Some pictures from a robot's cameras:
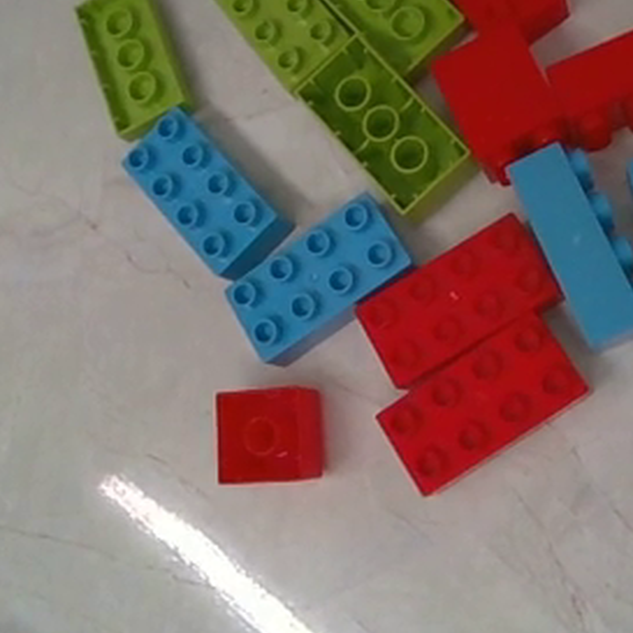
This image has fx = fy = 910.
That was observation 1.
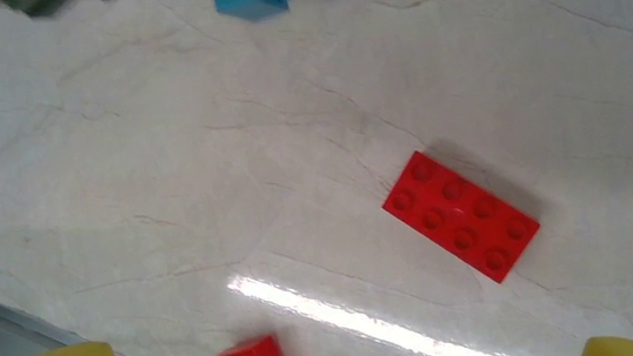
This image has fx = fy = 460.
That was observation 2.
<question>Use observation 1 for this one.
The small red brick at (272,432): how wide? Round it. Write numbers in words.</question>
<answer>four centimetres</answer>
